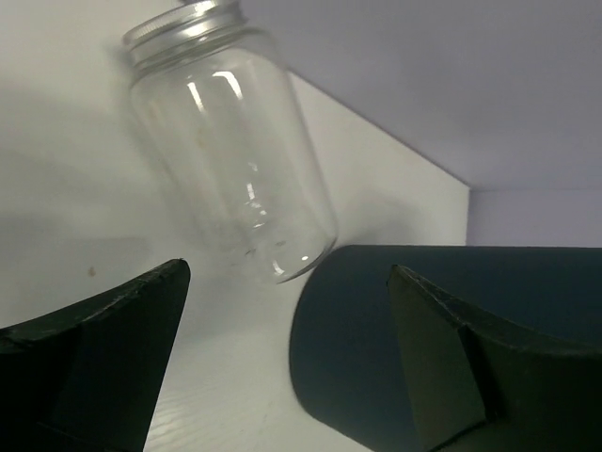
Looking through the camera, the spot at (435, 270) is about 0.232 m away.
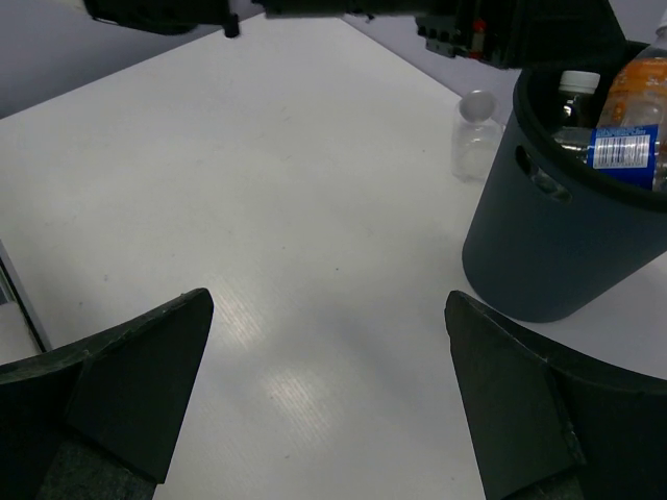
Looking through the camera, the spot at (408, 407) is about 0.425 m away.
